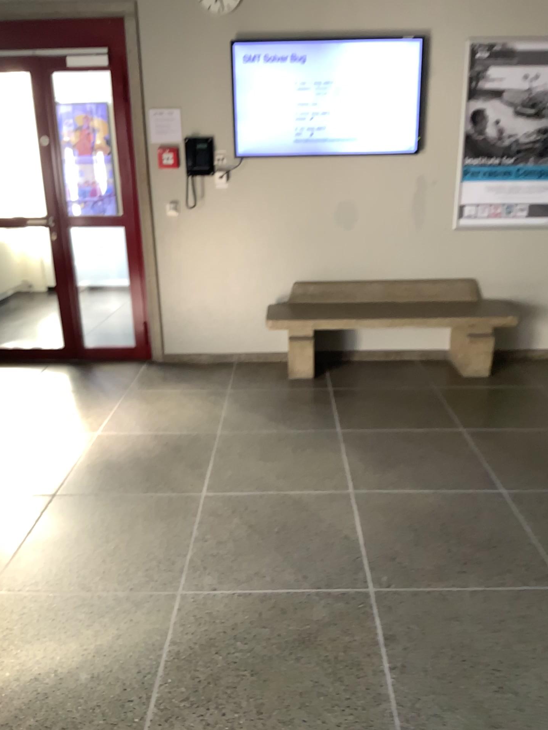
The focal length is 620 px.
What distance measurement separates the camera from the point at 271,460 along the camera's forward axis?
124 inches

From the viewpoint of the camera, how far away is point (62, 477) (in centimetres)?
302

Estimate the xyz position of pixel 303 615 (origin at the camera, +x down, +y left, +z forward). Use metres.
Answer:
(0.84, -0.10, 2.08)

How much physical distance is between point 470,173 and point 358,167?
30.7 inches

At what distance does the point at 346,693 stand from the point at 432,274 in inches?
132

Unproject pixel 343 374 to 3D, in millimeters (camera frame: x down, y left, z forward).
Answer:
(68, -494, 4386)

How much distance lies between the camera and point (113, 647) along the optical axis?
198 centimetres

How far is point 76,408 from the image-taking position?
385cm

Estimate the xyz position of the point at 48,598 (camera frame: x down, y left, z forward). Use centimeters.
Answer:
(83, 80, 220)

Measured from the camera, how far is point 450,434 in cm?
340

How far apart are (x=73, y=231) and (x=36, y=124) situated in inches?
31.4

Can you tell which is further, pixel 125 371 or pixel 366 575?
pixel 125 371

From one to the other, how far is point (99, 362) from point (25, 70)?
208cm

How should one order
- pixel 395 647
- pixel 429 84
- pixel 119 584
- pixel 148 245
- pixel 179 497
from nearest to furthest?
pixel 395 647
pixel 119 584
pixel 179 497
pixel 429 84
pixel 148 245

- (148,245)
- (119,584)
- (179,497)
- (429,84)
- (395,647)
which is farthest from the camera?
(148,245)

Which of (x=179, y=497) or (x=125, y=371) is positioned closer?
(x=179, y=497)

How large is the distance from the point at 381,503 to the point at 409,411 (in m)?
1.10

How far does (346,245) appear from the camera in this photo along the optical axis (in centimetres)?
448

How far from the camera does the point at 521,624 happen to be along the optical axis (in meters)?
2.03

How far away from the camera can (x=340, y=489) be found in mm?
2867

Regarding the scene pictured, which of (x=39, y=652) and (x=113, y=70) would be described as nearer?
(x=39, y=652)

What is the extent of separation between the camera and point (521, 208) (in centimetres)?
437

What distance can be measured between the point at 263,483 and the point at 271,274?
204 cm
